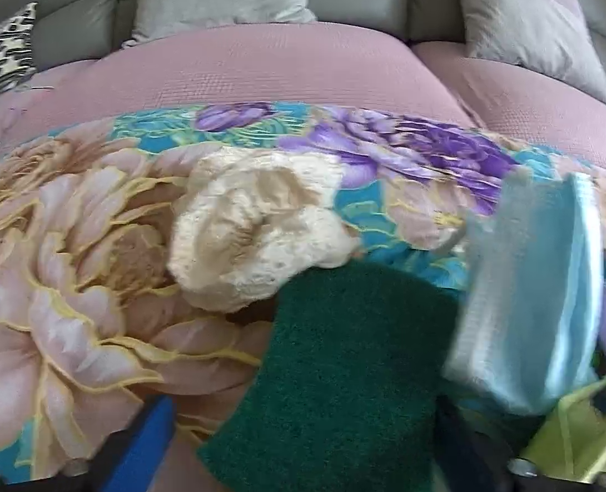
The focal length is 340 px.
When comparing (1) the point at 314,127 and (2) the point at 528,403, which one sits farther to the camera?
(1) the point at 314,127

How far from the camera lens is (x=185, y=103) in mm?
329

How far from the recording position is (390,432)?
0.292 feet

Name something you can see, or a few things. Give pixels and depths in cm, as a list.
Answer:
- blanket (36, 324): 14.0 cm

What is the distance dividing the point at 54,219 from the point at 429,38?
0.886 meters

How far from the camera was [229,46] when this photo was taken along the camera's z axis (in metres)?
0.462

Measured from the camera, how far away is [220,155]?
7.16 inches

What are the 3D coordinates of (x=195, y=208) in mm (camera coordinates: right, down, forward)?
(-47, -18, 145)

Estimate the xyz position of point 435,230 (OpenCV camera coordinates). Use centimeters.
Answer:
(7.7, -1.1, 19.1)

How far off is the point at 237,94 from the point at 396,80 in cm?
19.5

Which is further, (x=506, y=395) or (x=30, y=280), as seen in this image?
(x=30, y=280)

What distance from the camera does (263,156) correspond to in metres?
0.147

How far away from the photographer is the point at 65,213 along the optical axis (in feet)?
0.649

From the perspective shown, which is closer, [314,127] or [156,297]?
[156,297]

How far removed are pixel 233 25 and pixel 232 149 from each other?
21.69 inches

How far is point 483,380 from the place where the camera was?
8.9cm

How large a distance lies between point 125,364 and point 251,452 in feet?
0.263

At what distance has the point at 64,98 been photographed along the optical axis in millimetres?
416
